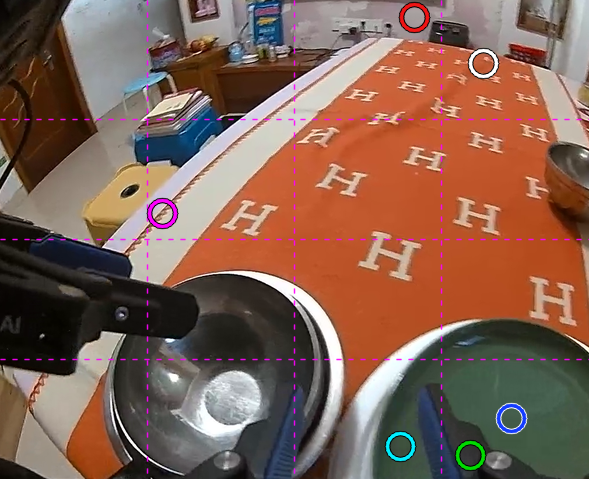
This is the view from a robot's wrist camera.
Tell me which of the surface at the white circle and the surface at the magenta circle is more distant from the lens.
the surface at the white circle
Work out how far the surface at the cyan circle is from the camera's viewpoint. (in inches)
6.1 inches
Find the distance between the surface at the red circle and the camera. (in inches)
73.1 inches
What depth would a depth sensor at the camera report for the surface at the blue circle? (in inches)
6.3 inches
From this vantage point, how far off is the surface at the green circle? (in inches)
2.7 inches
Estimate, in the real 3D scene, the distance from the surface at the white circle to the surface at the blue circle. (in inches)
34.3 inches
